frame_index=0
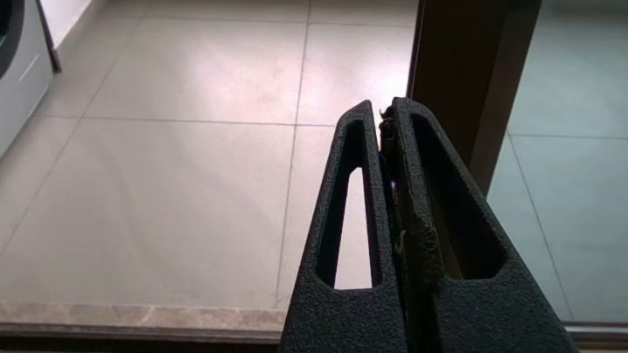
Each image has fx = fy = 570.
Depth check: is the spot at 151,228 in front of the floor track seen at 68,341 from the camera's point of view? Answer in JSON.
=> {"result": false}
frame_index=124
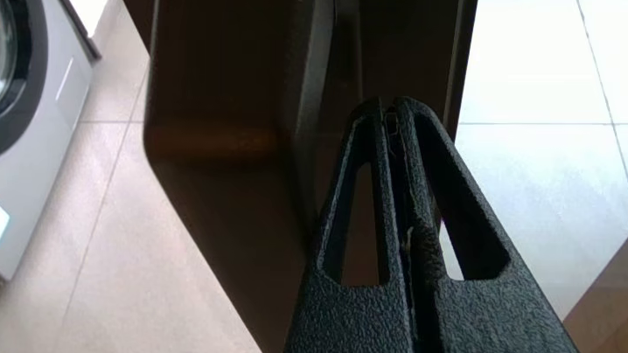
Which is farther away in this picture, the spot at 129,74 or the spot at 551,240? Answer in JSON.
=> {"result": "spot at 129,74"}
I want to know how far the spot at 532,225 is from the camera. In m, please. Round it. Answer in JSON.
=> {"result_m": 1.2}
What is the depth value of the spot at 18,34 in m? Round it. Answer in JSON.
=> {"result_m": 1.2}
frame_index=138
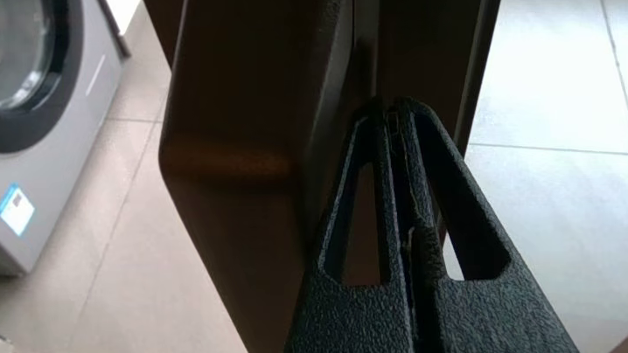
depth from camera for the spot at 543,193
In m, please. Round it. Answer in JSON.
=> {"result_m": 1.3}
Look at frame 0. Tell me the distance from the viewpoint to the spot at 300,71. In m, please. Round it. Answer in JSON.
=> {"result_m": 1.8}
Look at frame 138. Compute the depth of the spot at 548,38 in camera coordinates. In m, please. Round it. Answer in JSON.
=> {"result_m": 1.5}
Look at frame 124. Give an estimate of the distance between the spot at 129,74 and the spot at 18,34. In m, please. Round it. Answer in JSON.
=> {"result_m": 0.4}
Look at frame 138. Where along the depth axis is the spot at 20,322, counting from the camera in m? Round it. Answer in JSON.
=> {"result_m": 1.2}
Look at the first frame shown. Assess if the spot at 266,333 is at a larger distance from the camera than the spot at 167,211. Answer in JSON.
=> {"result": false}
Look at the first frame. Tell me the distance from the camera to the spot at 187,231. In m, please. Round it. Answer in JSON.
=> {"result_m": 1.3}
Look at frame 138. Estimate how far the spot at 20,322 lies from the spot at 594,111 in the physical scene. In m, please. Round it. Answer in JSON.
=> {"result_m": 1.4}
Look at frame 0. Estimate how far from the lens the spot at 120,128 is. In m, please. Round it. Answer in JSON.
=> {"result_m": 1.5}
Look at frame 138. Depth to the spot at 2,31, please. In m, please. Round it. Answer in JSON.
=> {"result_m": 1.1}
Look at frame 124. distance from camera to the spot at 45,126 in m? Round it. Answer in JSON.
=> {"result_m": 1.3}
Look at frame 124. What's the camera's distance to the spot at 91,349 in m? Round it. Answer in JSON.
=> {"result_m": 1.2}
